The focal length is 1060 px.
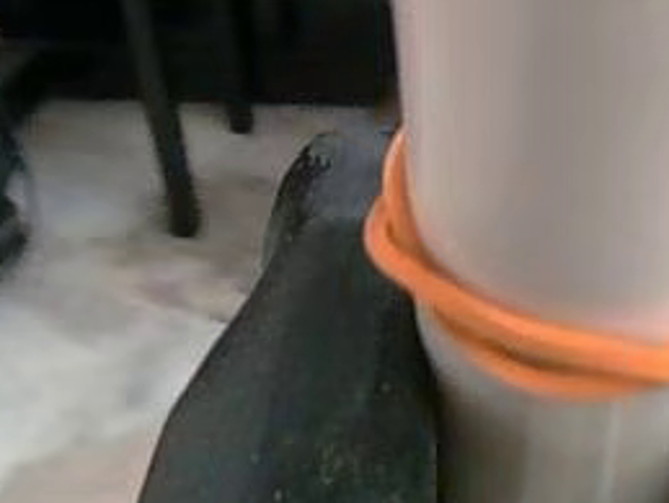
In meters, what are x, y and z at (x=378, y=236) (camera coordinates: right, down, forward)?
(0.003, -0.001, 0.063)

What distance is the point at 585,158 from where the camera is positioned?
2.85 inches

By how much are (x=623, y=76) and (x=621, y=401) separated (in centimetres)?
2.1

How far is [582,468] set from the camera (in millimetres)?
66

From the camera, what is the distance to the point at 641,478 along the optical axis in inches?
2.76

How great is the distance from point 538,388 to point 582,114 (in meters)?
0.020

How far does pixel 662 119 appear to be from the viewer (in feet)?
0.232

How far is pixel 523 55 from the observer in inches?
2.73

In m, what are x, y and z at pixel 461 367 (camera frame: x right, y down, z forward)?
(0.008, 0.007, 0.065)

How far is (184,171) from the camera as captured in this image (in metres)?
1.322

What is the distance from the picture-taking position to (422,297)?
0.211 ft

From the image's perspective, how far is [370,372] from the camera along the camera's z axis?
0.226 ft

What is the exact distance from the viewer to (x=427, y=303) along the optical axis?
0.210 ft

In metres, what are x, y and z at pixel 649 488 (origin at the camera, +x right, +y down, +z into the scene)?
(0.021, 0.016, 0.072)
